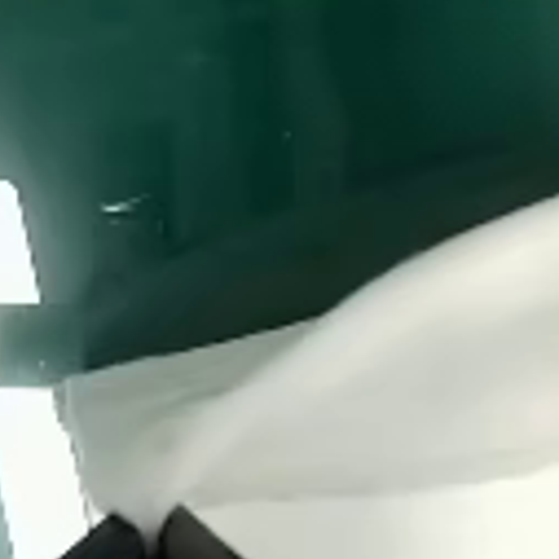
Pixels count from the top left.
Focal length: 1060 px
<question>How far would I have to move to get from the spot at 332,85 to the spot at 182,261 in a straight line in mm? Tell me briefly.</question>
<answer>Taking depth into account, the spot at 332,85 and the spot at 182,261 are 59 mm apart.</answer>
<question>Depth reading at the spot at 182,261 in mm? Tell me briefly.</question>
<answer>Relative to the camera, the spot at 182,261 sits at a depth of 275 mm.</answer>
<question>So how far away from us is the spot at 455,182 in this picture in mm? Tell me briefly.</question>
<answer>The distance between the lens and the spot at 455,182 is 283 mm.</answer>
